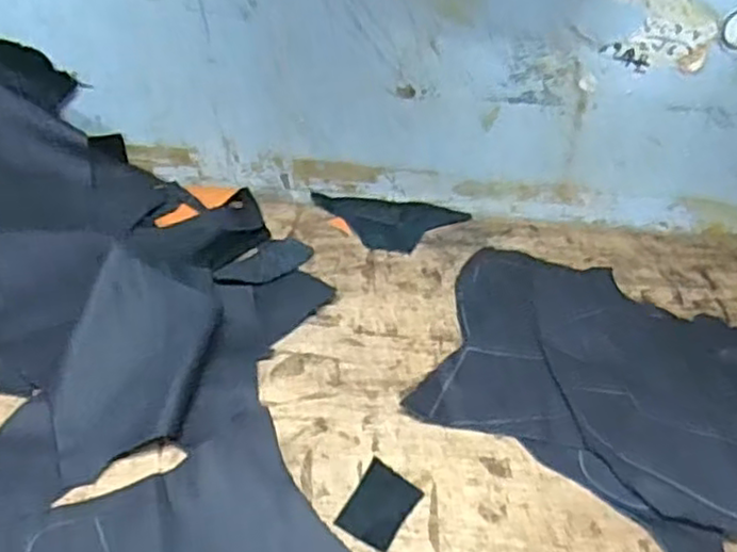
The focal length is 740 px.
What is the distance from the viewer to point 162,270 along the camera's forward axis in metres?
0.518

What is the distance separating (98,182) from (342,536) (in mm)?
379

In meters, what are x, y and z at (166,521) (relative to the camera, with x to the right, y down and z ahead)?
(-0.114, 0.138, 0.418)

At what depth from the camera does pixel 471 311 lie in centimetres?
57.7

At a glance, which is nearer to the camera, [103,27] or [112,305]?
[112,305]

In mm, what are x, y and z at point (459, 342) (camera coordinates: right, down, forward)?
(69, 50, 553)

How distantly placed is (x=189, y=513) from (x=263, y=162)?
13.64 inches

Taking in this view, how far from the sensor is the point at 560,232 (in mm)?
674

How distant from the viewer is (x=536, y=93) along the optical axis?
0.619 m

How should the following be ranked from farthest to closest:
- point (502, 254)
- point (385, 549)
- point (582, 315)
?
point (502, 254) > point (582, 315) > point (385, 549)

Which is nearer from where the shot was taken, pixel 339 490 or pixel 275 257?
pixel 339 490

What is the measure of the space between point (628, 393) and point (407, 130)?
293mm

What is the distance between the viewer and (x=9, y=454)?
443 mm

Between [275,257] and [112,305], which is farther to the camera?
[275,257]

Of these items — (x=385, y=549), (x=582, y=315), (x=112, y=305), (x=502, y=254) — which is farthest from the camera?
(x=502, y=254)

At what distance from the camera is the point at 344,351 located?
21.12 inches

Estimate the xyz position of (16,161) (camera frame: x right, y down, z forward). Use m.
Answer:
(-0.284, -0.092, 0.601)

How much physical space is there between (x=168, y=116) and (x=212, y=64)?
68mm

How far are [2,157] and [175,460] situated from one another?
30.6cm

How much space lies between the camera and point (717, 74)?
60.2 centimetres

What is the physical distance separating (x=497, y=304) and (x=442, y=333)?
0.181ft

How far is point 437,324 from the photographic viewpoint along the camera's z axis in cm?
56.6

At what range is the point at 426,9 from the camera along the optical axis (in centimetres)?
57.6
